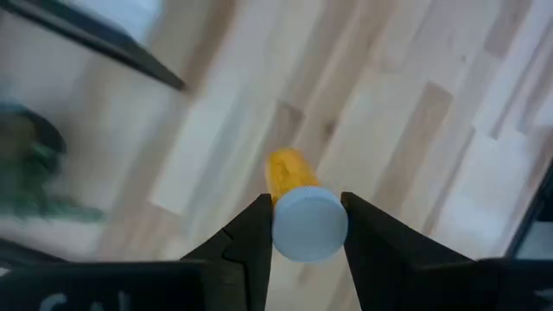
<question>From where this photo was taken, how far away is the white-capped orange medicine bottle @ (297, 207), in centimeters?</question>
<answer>8.9</answer>
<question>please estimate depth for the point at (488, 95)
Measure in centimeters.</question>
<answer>39.6</answer>
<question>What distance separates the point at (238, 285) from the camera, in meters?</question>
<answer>0.055</answer>
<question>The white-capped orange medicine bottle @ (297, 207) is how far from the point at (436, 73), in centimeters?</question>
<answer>38.5</answer>
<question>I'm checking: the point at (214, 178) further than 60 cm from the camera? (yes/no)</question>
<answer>no</answer>
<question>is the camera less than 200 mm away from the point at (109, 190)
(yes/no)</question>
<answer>no</answer>
